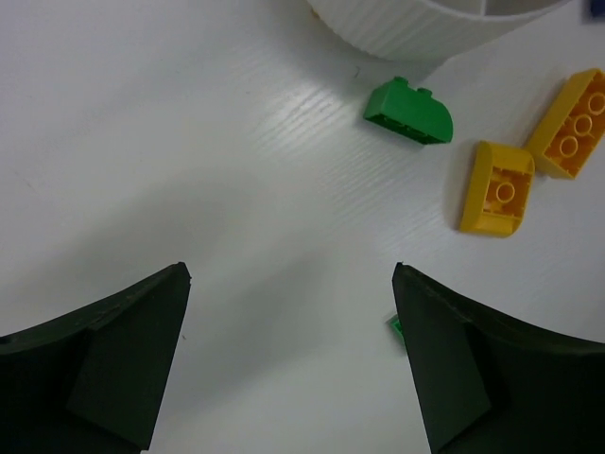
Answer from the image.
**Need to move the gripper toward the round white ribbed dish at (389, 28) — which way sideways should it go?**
Right

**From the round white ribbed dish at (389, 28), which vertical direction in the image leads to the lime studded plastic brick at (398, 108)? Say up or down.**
Down

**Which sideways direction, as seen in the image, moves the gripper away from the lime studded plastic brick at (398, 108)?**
Left

